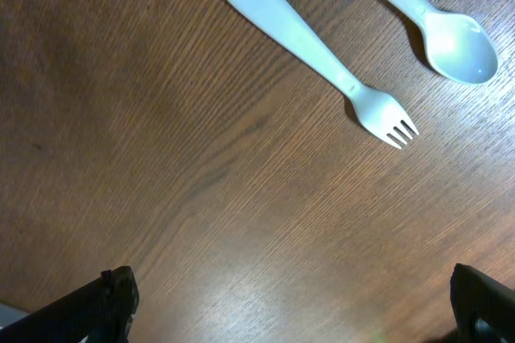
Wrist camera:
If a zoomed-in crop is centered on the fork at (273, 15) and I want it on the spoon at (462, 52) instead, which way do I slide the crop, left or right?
right

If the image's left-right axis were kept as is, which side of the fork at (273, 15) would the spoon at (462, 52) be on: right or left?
right

